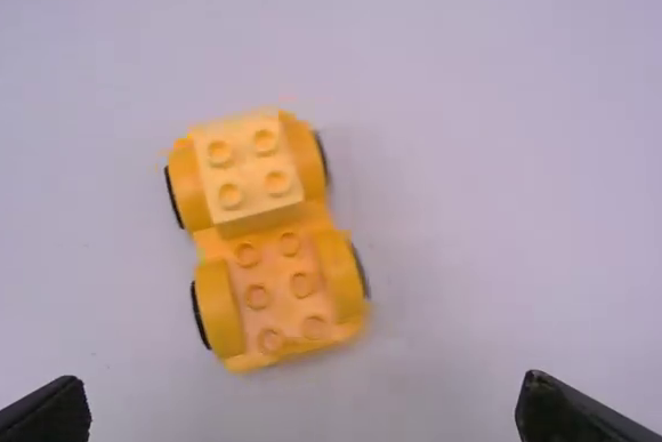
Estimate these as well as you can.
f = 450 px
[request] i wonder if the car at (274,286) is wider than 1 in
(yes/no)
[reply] yes
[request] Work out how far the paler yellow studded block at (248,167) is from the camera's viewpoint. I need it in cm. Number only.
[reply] 15.3
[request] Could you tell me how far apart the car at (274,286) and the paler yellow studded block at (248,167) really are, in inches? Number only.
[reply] 1.7
